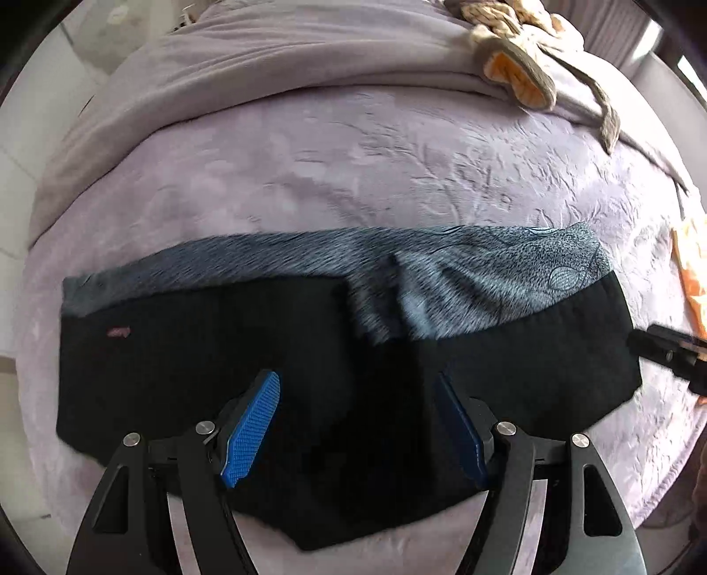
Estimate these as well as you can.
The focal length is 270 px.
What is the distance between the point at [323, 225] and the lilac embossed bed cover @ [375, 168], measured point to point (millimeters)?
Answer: 69 millimeters.
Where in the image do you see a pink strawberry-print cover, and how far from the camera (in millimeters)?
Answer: I don't see any pink strawberry-print cover in this image.
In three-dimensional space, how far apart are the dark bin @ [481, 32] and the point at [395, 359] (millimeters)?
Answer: This image doesn't seem to have a dark bin in it.
